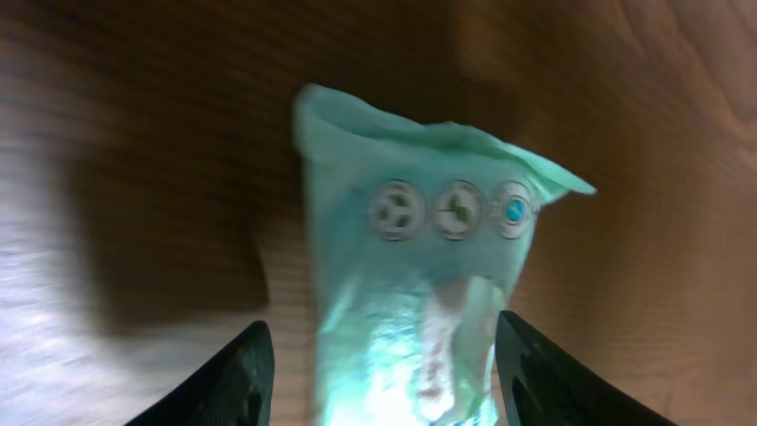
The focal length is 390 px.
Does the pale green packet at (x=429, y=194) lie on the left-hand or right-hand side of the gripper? right
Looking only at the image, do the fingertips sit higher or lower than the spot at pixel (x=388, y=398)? higher
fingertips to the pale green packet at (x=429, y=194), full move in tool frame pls 15 mm right, then 32 mm up, then 26 mm forward
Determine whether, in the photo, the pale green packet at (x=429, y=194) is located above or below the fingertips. above
